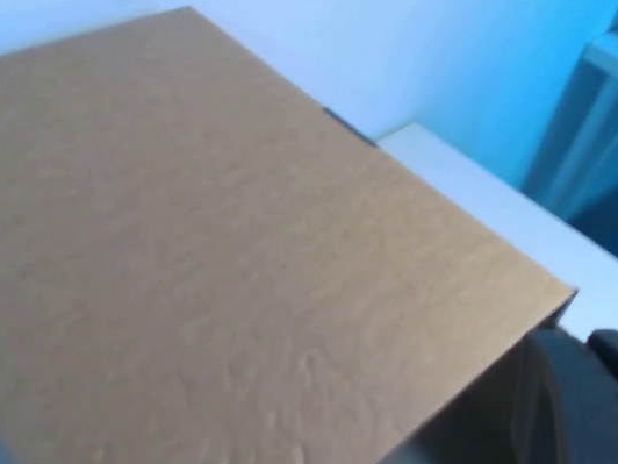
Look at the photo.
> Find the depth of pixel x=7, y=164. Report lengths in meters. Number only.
0.406
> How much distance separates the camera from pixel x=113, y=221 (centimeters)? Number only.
39.0
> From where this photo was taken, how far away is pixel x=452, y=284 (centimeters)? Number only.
40.1
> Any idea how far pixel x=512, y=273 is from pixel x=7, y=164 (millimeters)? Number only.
299
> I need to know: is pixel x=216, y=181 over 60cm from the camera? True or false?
false
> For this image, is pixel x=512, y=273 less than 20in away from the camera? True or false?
true
